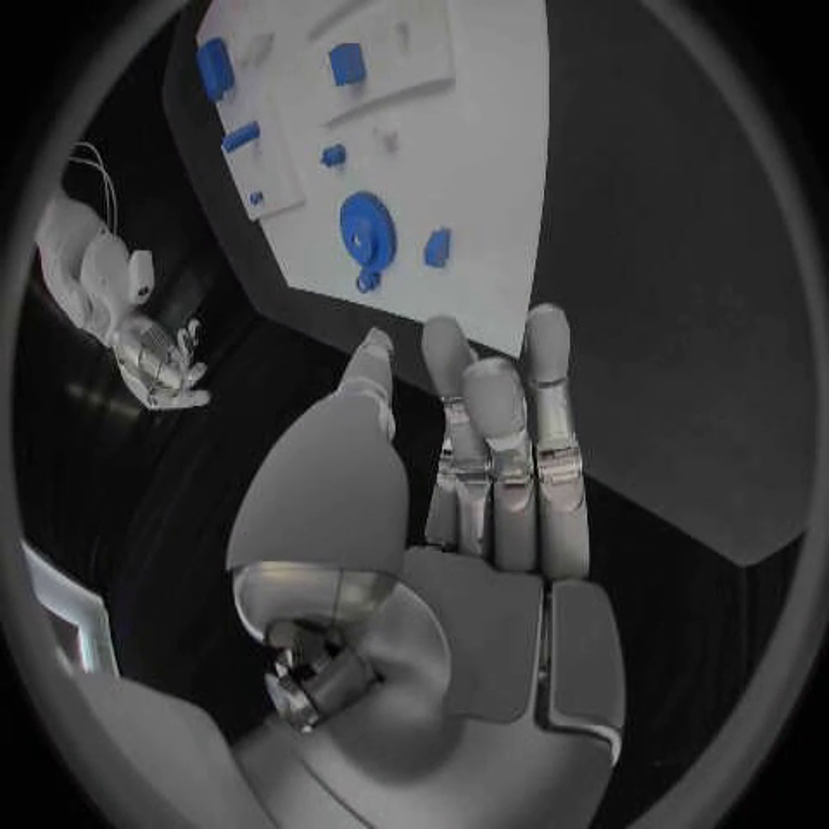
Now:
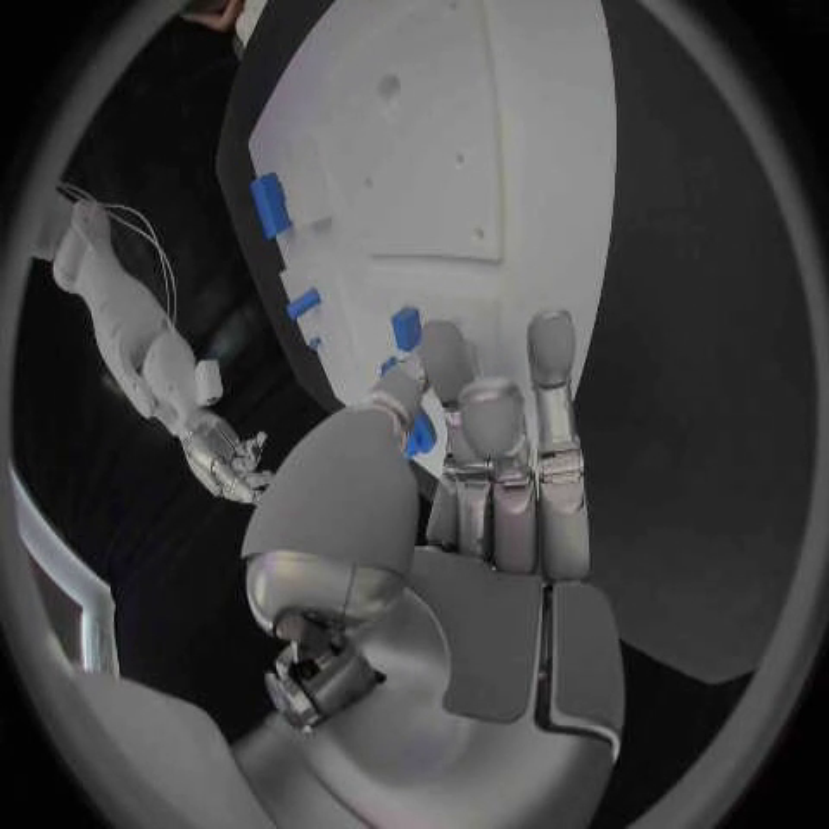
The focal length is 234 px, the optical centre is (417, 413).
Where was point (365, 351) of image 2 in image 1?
[307, 171]
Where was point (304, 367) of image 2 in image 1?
[256, 274]
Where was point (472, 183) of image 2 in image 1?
out of view
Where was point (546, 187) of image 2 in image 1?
out of view
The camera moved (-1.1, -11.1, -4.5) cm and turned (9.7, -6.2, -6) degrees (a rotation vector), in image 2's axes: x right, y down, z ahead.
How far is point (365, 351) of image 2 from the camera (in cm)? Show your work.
In image 1: (307, 171)
Lens distortion: too large to triangulate
Depth by eye ≈ 24.9 cm
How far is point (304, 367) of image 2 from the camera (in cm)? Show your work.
In image 1: (256, 274)
Lens distortion: too large to triangulate
Depth by eye ≈ 52.1 cm
